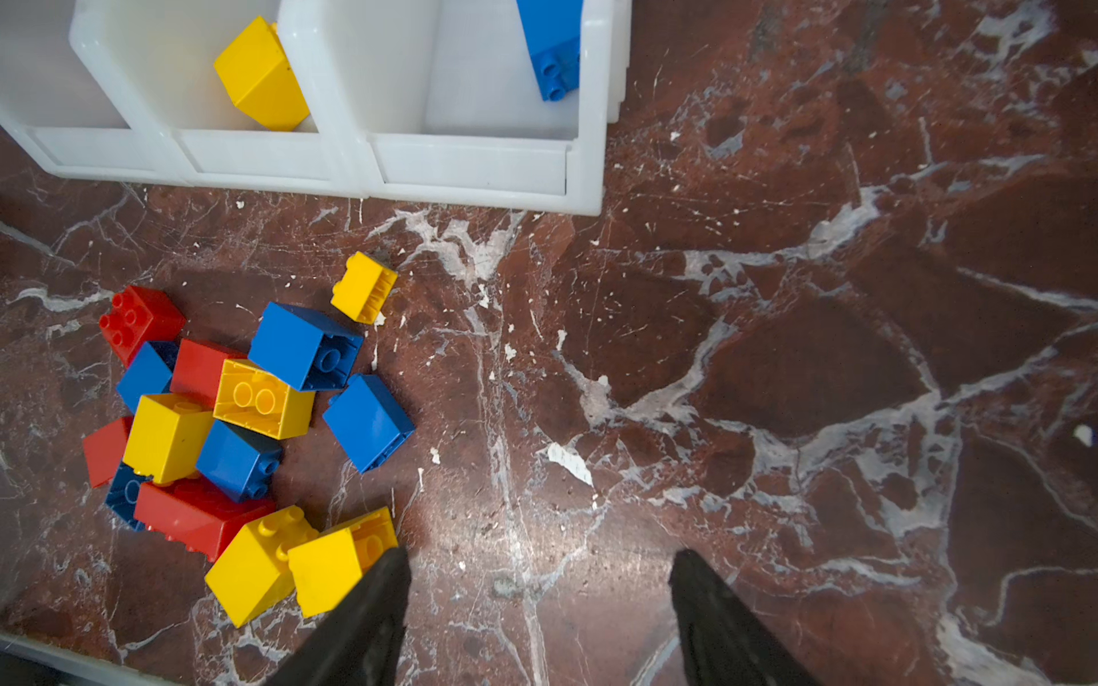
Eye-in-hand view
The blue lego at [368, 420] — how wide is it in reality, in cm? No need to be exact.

4 centimeters.

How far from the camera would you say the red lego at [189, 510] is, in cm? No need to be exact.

21 centimeters.

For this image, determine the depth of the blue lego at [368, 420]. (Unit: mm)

206 millimeters.

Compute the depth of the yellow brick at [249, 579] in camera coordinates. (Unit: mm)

200 millimeters.

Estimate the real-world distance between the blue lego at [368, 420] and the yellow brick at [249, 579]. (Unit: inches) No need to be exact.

4 inches.

